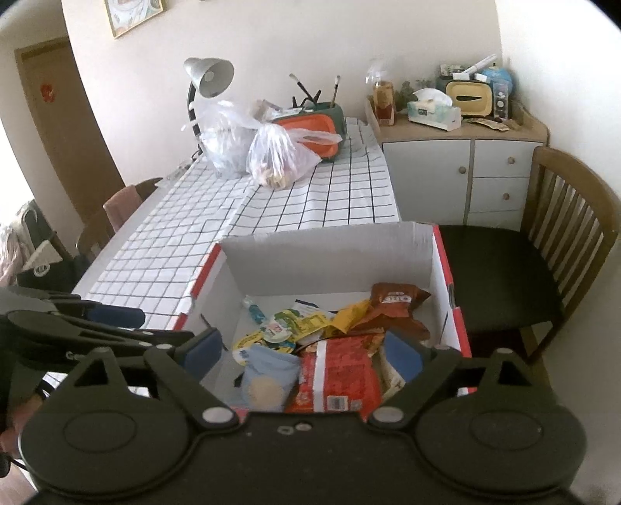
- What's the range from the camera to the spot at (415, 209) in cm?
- 89.4 centimeters
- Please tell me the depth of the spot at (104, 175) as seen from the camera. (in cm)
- 209.3 centimeters
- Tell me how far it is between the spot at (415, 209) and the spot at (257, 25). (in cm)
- 89.1 centimeters
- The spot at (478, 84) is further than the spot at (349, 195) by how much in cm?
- 10.7 centimeters
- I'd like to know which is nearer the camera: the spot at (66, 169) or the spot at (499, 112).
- the spot at (499, 112)
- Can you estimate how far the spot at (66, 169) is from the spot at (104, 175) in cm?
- 45.8 centimeters
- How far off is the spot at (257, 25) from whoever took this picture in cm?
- 78.4 centimeters
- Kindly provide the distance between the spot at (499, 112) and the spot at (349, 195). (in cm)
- 70.7 centimeters
